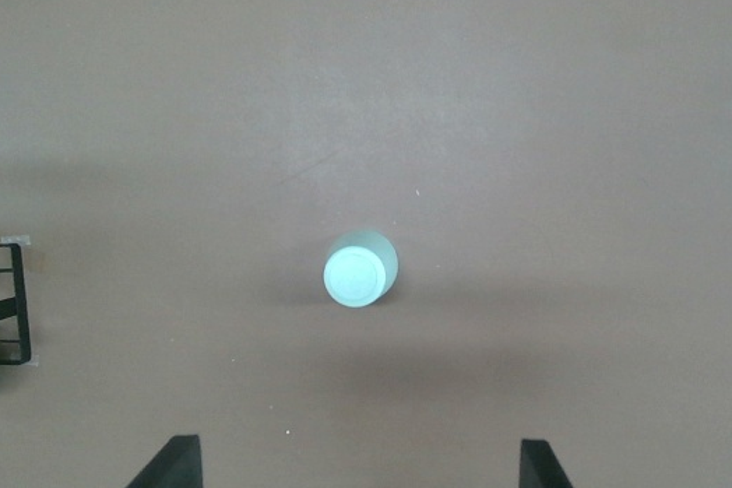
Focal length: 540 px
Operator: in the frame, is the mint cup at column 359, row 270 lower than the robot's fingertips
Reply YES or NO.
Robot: NO.
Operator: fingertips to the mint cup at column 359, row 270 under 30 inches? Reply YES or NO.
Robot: YES.
